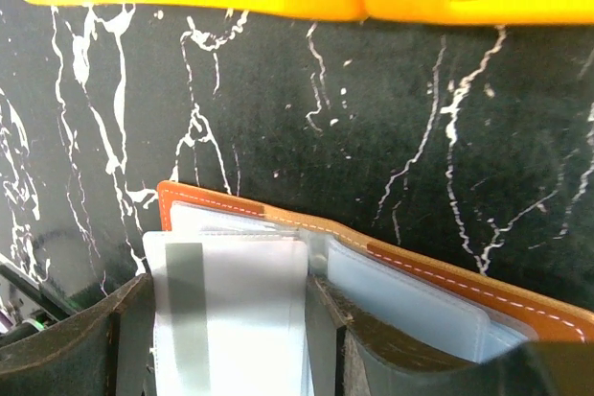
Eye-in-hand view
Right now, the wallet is 0.6 inches from the gripper tips.
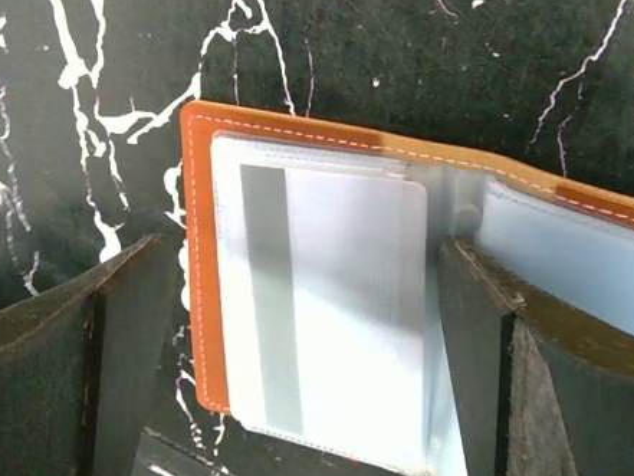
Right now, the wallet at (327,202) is 0.5 inches from the gripper tips.
